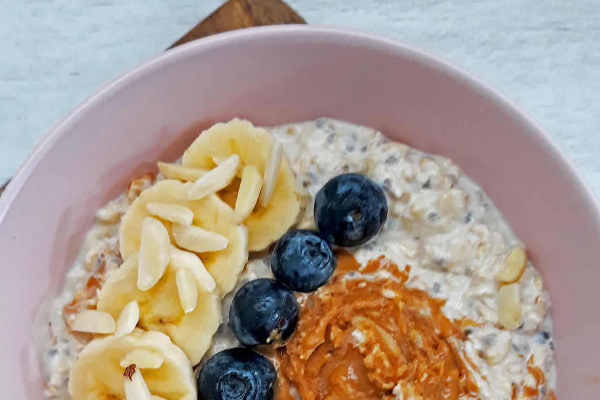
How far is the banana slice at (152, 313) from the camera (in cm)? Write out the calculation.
Endpoints: (110, 273), (214, 335)
Physical span ≈ 2.9 cm
Span in pixels = √((214 − 110)² + (335 − 273)²) = 121 px
Focal length ≈ 1380 px
Depth = focal length × physical span ÷ span in pixels = 1380 × 2.9 ÷ 121 = 33.1 cm
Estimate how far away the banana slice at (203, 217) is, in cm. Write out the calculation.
Endpoints: (126, 211), (248, 256)
Physical span ≈ 3.1 cm
Span in pixels = √((248 − 126)² + (256 − 211)²) = 130 px
Depth = focal length × physical span ÷ span in pixels = 1380 × 3.1 ÷ 130 = 32.9 cm
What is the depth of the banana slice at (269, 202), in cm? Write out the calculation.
Endpoints: (209, 127), (288, 230)
Physical span ≈ 3.1 cm
Span in pixels = √((288 − 209)² + (230 − 127)²) = 130 px
Depth = focal length × physical span ÷ span in pixels = 1380 × 3.1 ÷ 130 = 32.9 cm
